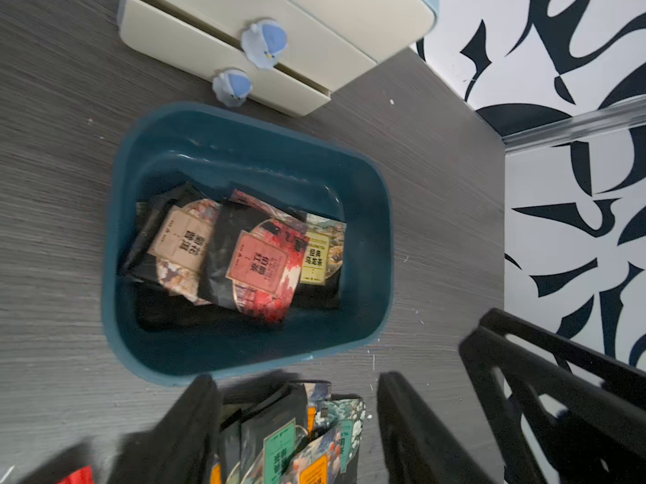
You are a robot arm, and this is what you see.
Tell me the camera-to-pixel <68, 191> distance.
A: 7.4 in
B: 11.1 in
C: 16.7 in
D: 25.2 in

A: 7.4 in

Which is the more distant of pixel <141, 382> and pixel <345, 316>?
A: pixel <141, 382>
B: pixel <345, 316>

B: pixel <345, 316>

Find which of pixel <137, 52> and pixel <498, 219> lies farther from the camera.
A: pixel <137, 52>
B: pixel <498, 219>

B: pixel <498, 219>

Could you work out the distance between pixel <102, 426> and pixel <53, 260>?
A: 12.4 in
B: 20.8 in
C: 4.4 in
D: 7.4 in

C: 4.4 in

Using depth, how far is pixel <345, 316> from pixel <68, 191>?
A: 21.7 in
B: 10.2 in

B: 10.2 in

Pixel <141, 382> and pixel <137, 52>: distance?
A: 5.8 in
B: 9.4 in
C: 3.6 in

B: 9.4 in

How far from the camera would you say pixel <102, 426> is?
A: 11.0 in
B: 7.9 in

B: 7.9 in

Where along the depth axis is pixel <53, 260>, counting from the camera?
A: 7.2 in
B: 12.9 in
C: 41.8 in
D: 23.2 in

A: 7.2 in

